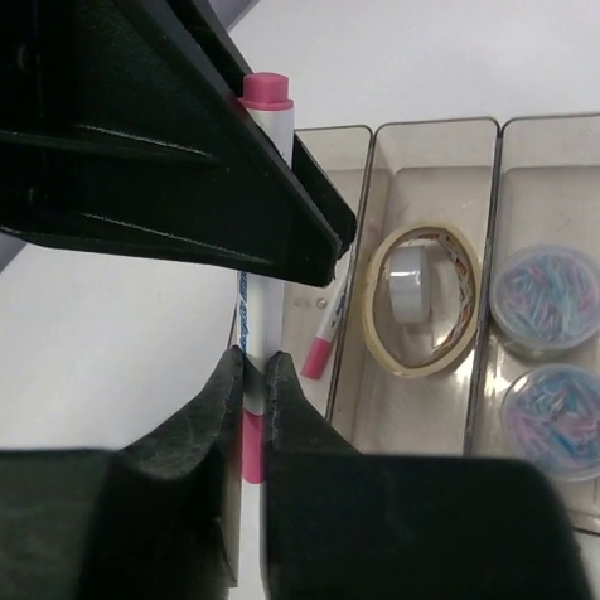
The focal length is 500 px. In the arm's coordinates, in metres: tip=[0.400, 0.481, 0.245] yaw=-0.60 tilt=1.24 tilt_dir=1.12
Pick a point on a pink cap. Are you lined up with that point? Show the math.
Pink cap: pixel (266, 90)
Going straight down, the gripper lands at: (400, 421)
Error right in the image ≈ 0.029 m, ignoring height (the point only appears left of the landing spot because of the viewpoint)
Error up in the image ≈ 0.044 m
Image right, in the arm's axes = (cos(yaw), sin(yaw)) = (cos(-0.60), sin(-0.60)) = (0.825, -0.565)
Image up, in the arm's axes = (-sin(yaw), cos(yaw)) = (0.565, 0.825)
Move = error right × image right + error up × image up = 0.029 × (0.825, -0.565) + 0.044 × (0.565, 0.825) = (0.049, 0.020) m
Target = tip + move = (0.400, 0.481) + (0.049, 0.020) = (0.449, 0.501) m
Distance to move = √(0.049² + 0.020²) = 0.053 m
Lined up (within 0.02 m)? 0.053 ≥ 0.02, so no
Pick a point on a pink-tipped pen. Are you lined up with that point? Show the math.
Pink-tipped pen: pixel (324, 330)
Going straight down, the gripper lands at: (400, 421)
Error right in the image ≈ -0.048 m
Error up in the image ≈ 0.067 m
Image right, in the arm's axes = (cos(yaw), sin(yaw)) = (cos(-0.60), sin(-0.60)) = (0.825, -0.565)
Image up, in the arm's axes = (-sin(yaw), cos(yaw)) = (0.565, 0.825)
Move = error right × image right + error up × image up = -0.048 × (0.825, -0.565) + 0.067 × (0.565, 0.825) = (-0.002, 0.082) m
Target = tip + move = (0.400, 0.481) + (-0.002, 0.082) = (0.398, 0.563) m
Distance to move = √((-0.002)² + 0.082²) = 0.082 m
Lined up (within 0.02 m)? 0.082 ≥ 0.02, so no
